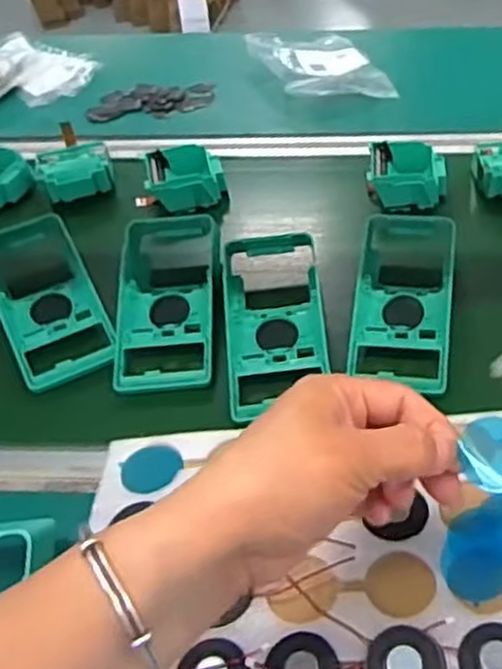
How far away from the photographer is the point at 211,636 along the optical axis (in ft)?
1.202

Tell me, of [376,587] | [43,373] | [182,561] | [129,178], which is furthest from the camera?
[129,178]

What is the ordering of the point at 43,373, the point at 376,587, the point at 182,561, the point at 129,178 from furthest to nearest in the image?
1. the point at 129,178
2. the point at 43,373
3. the point at 376,587
4. the point at 182,561

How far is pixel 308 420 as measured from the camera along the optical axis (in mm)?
289

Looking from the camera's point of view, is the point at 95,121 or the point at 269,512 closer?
the point at 269,512

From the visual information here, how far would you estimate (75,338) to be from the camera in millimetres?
708

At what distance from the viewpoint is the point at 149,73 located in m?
1.090

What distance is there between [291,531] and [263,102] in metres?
0.808

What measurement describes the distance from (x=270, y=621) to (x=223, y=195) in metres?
0.550

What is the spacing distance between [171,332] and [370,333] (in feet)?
0.572

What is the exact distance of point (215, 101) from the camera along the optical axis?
3.296ft

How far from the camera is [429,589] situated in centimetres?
36.3

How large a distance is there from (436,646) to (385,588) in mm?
37

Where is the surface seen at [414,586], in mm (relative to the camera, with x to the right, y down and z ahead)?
(81, 124, 365)

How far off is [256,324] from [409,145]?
0.289m

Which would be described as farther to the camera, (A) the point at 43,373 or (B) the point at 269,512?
(A) the point at 43,373

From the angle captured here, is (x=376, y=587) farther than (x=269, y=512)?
Yes

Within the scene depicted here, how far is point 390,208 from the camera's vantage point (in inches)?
30.55

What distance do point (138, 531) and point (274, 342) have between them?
0.370m

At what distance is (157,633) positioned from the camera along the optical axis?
0.901ft

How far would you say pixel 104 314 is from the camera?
69.3 cm

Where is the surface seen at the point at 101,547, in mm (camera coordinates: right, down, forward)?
(-52, 75, 279)

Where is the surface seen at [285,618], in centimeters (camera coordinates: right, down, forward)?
(1.8, 13.7, 36.7)
